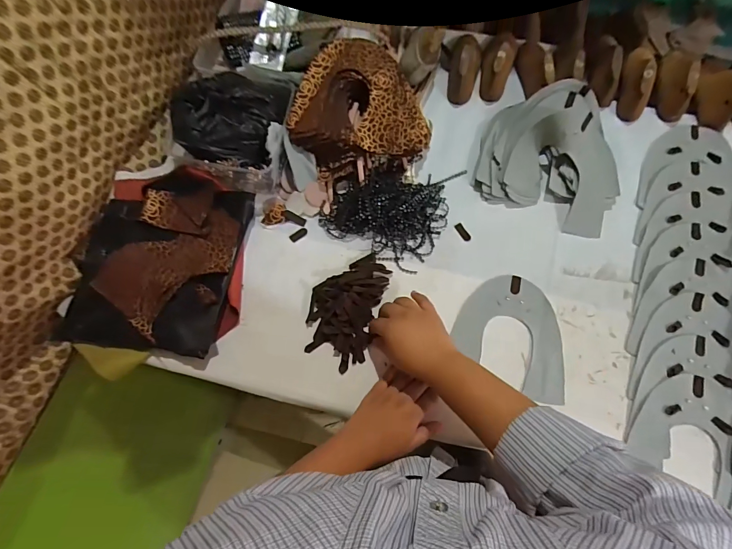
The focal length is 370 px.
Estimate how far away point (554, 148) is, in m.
0.514
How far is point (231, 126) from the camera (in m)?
0.478
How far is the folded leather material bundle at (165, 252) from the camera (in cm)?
51.9
